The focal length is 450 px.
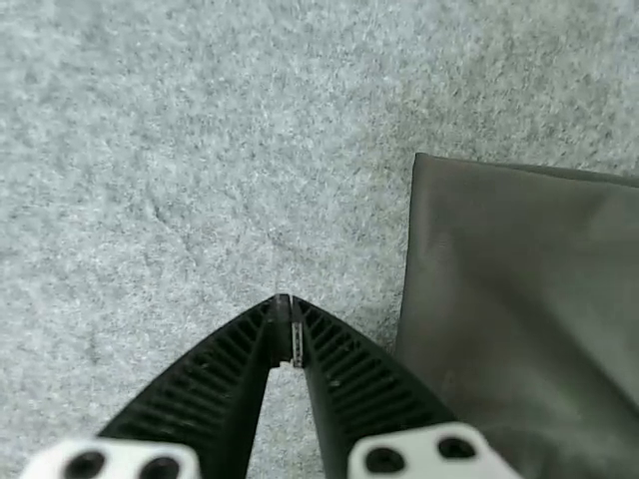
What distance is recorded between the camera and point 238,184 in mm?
191

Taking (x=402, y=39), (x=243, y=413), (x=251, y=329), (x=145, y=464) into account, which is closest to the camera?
(x=145, y=464)

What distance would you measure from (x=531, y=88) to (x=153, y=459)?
19.2 centimetres

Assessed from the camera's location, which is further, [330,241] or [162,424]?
[330,241]

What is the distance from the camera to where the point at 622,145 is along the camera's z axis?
199mm

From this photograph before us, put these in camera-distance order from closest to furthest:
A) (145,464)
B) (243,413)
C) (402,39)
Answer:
(145,464) < (243,413) < (402,39)

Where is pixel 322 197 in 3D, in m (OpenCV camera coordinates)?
(0.007, -0.016, 0.195)

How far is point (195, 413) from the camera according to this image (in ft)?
0.281

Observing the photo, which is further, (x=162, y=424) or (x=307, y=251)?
(x=307, y=251)

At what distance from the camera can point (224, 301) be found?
204mm

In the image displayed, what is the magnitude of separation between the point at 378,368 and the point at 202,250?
0.391 ft

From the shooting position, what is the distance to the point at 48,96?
0.177 metres

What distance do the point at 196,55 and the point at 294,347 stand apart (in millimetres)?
122

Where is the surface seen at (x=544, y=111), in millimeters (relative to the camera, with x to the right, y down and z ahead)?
(100, -52, 192)

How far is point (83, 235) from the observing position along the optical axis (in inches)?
7.57

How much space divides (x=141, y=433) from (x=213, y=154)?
0.128 meters

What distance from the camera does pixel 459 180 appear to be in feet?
0.635

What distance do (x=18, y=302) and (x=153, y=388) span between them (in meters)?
0.145

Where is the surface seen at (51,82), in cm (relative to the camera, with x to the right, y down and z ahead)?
(-9.9, -5.9, 17.6)

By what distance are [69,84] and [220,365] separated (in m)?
0.138

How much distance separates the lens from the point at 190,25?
0.174 m

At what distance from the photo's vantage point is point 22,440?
0.217m

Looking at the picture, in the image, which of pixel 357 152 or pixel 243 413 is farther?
pixel 357 152
